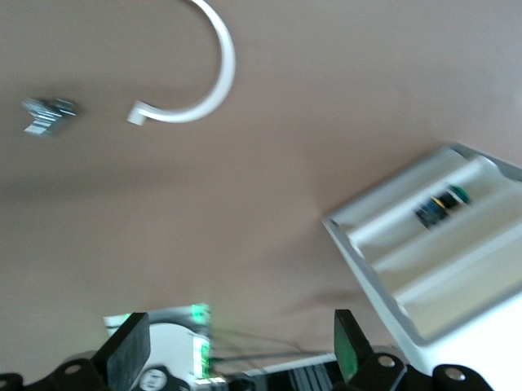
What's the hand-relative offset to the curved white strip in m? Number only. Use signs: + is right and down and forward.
-0.16, -0.16, +0.28
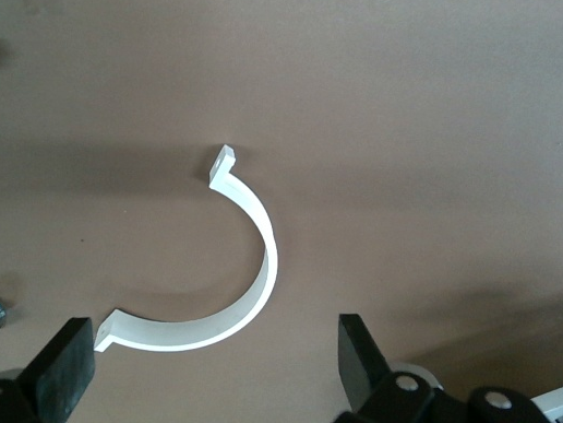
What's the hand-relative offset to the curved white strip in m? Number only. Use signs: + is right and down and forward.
-0.09, +0.09, +0.17
